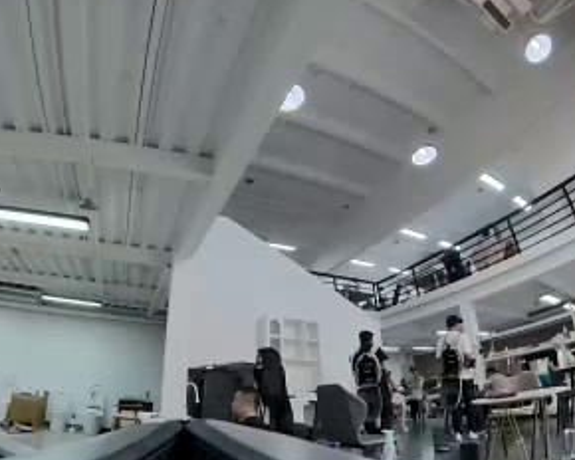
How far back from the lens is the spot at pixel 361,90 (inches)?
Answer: 239.5 inches.
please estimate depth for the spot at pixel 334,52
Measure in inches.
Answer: 205.0 inches.
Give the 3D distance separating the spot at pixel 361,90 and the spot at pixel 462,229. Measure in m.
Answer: 5.186 meters.
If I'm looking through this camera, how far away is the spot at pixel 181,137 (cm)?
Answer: 226.1 centimeters.
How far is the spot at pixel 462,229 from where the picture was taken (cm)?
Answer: 879.1 centimeters.
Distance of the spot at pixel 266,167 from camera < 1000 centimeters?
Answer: Yes.
